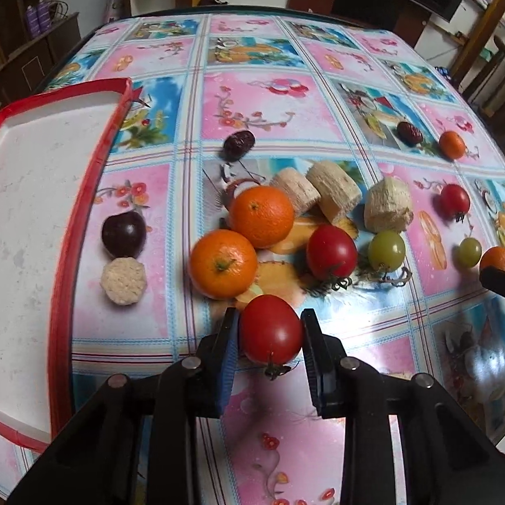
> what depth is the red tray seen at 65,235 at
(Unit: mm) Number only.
105
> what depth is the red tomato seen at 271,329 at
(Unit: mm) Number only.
101
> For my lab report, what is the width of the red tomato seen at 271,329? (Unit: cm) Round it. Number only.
3
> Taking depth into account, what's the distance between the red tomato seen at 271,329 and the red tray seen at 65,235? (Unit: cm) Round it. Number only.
12
